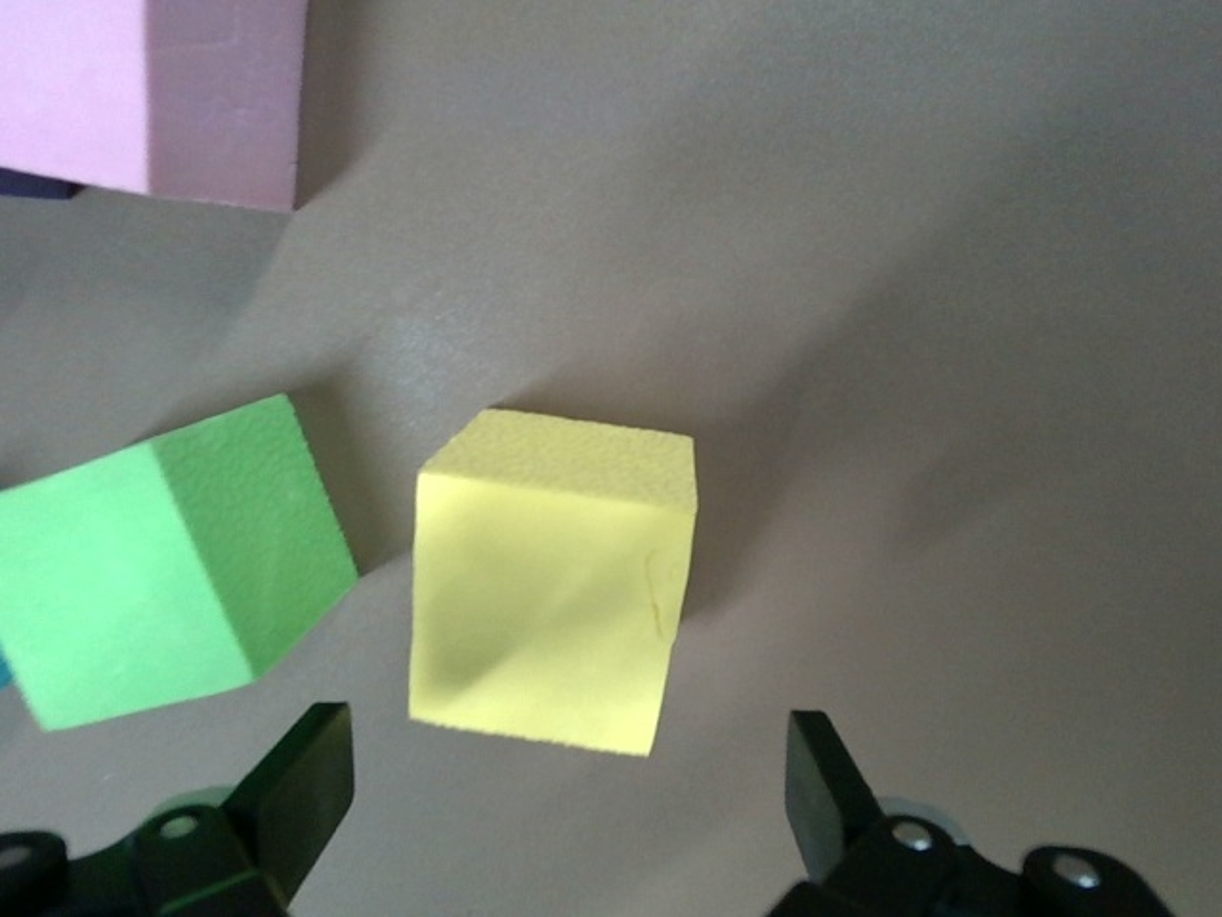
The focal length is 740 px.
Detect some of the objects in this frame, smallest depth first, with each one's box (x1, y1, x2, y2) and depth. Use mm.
pink foam block: [0, 0, 307, 210]; 154 mm
yellow foam block: [409, 409, 697, 755]; 160 mm
green foam block: [0, 395, 357, 730]; 166 mm

